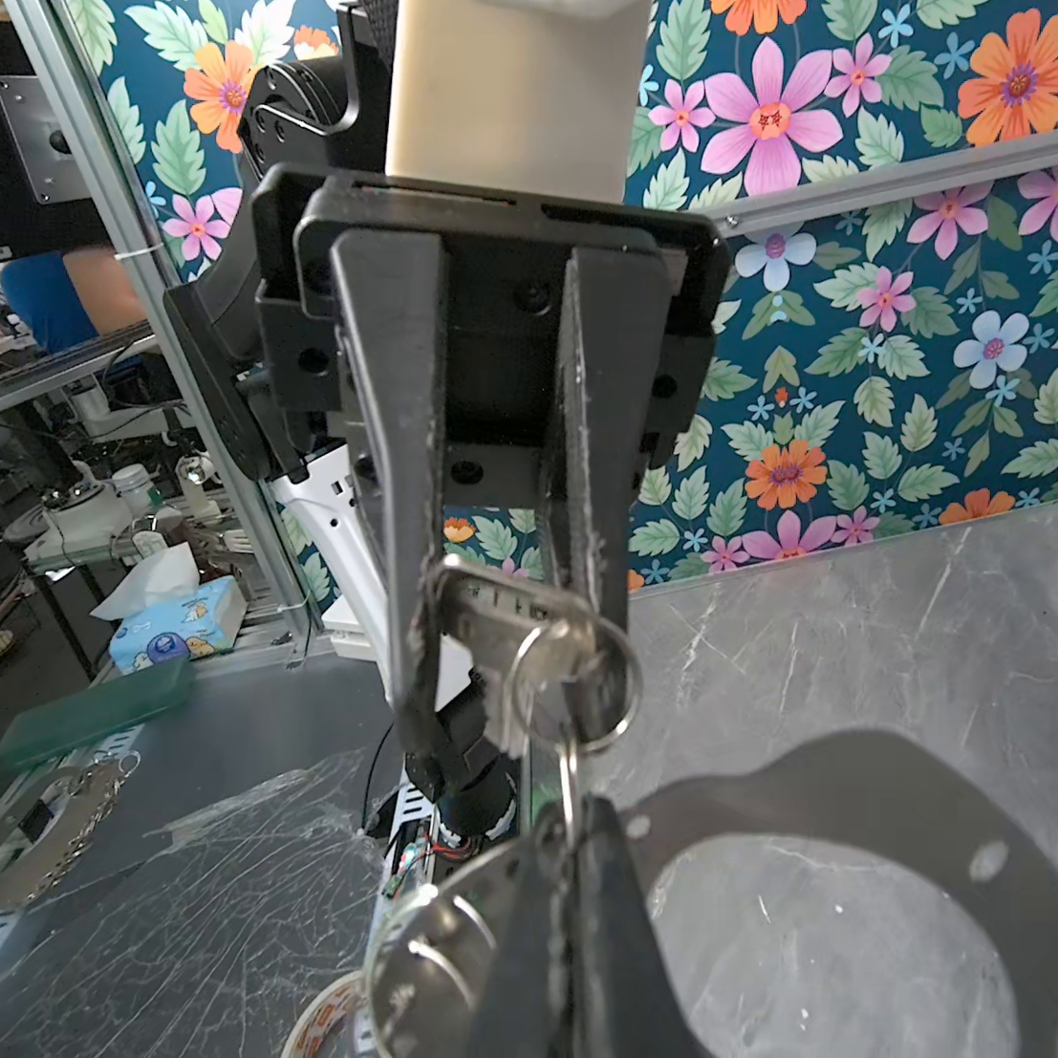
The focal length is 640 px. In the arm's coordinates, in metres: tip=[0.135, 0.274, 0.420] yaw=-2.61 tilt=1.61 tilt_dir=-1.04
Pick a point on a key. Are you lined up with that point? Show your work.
Key: at (502, 619)
Going straight down, the gripper lands at: (566, 831)
Error right in the picture ≈ -0.004 m
Error up in the picture ≈ 0.011 m
Picture right, in the arm's axes = (cos(yaw), sin(yaw)) = (cos(-2.61), sin(-2.61)) = (-0.862, -0.507)
Picture up, in the arm's axes = (-sin(yaw), cos(yaw)) = (0.507, -0.862)
Move = error right × picture right + error up × picture up = -0.004 × (-0.862, -0.507) + 0.011 × (0.507, -0.862) = (0.009, -0.007) m
Goal = tip + move = (0.135, 0.274) + (0.009, -0.007) = (0.144, 0.267) m
Length of the move = √(0.009² + (-0.007)²) = 0.011 m
Lined up (within 0.02 m)? 0.011 < 0.02, so yes
